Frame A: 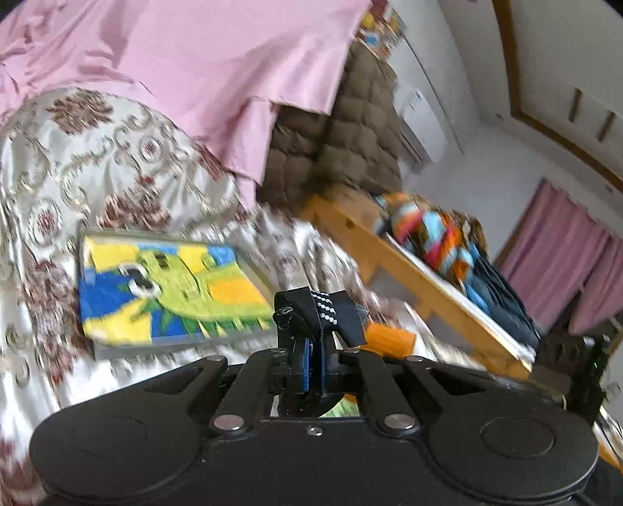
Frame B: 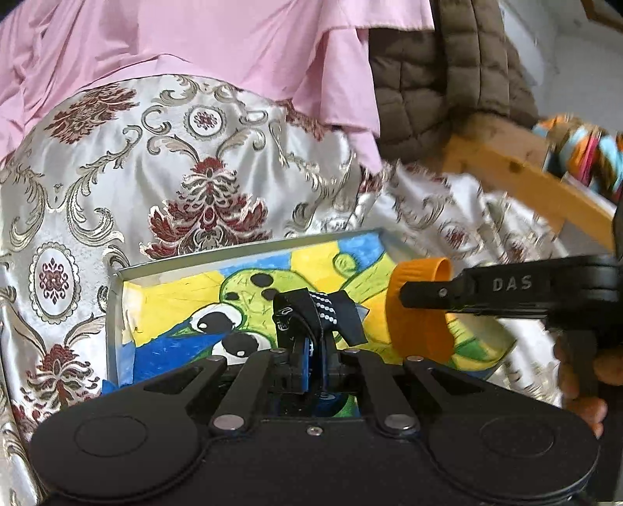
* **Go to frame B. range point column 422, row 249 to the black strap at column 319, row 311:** 334 millimetres
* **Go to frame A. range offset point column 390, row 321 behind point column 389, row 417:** 517 millimetres
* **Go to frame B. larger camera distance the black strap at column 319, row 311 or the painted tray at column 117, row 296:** The painted tray
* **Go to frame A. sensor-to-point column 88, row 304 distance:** 278 millimetres
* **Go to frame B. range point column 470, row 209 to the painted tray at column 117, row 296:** 505 millimetres
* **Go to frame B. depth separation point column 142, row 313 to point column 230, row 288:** 52 millimetres
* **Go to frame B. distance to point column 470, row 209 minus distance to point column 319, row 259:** 67 millimetres
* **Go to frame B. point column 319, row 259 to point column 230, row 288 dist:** 117 millimetres
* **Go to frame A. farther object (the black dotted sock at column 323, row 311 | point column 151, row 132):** Point column 151, row 132
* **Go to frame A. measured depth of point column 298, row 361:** 109 millimetres
